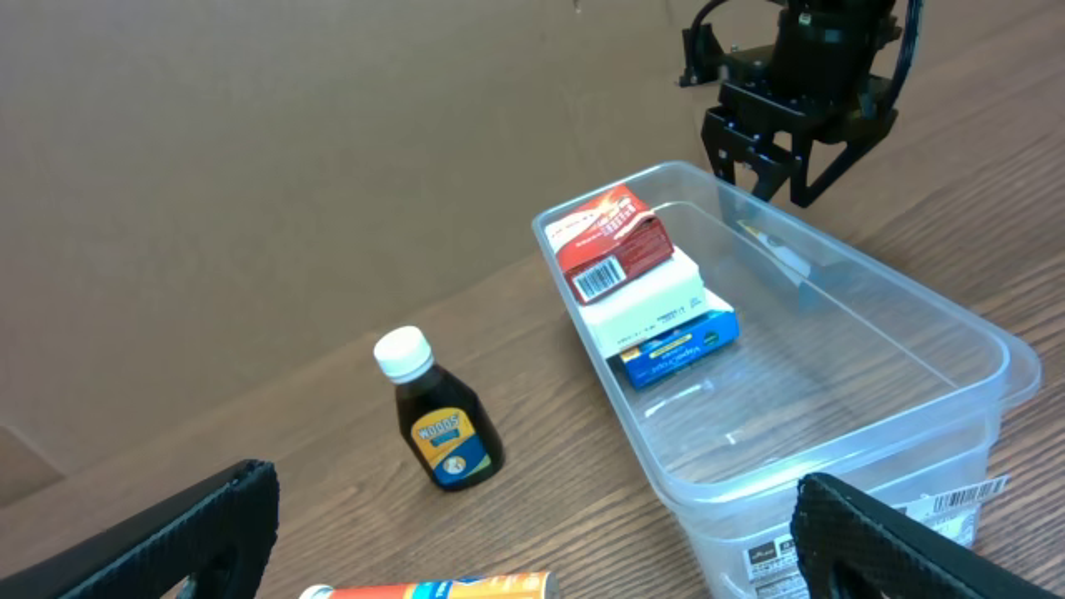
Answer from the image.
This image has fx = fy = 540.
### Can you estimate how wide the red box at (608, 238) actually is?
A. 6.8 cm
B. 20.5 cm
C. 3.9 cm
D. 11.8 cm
A

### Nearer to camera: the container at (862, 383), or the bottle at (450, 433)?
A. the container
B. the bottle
A

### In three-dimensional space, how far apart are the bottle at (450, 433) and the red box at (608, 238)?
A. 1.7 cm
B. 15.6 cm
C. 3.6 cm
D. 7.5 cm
B

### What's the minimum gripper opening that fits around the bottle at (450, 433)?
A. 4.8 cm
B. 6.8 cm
A

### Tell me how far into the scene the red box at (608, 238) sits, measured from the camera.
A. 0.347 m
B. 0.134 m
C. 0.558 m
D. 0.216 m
A

